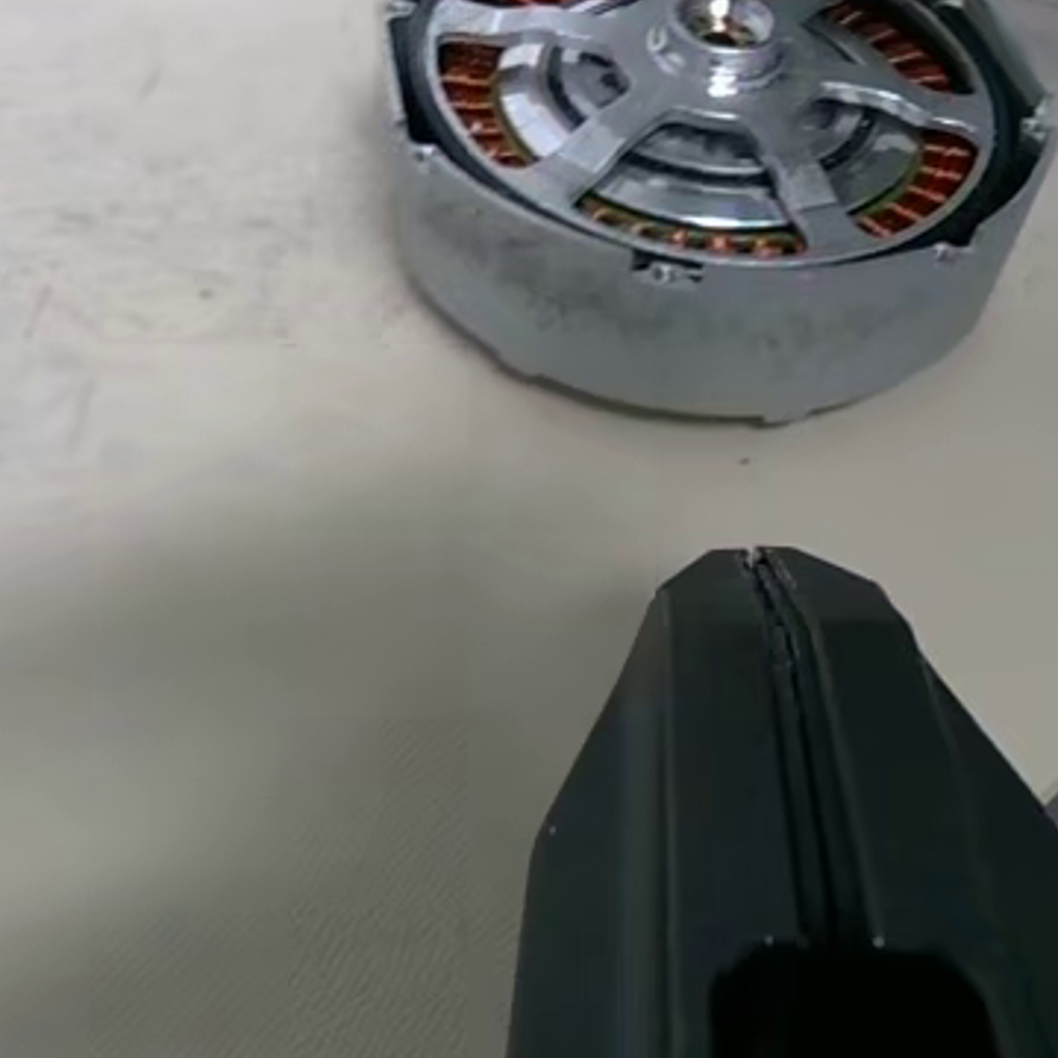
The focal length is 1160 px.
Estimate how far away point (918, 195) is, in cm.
15.6
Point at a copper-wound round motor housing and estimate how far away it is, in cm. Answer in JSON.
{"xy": [724, 160], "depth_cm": 15.5}
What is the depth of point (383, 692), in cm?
12.9
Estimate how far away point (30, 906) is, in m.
0.112
